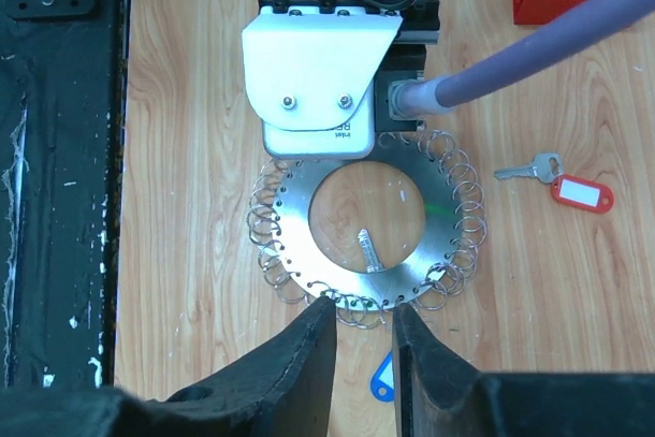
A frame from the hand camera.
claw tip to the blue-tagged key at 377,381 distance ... 18.5cm
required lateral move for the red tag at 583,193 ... right
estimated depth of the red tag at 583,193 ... 34.5cm
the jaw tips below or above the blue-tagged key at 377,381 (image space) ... above
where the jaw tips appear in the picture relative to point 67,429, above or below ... above
